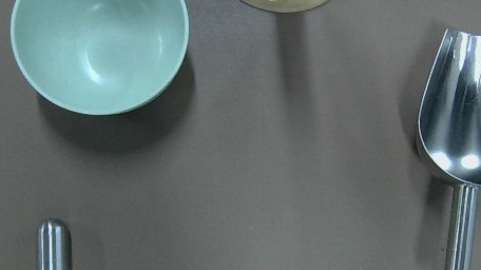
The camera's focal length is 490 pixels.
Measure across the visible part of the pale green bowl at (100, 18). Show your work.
True size: about 13.3 cm
Edges: (11, 29), (188, 29)
Apparent size = 188 - 11 = 177 px
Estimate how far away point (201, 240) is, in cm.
41.9
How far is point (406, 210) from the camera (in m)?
0.429
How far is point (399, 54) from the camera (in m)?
0.440
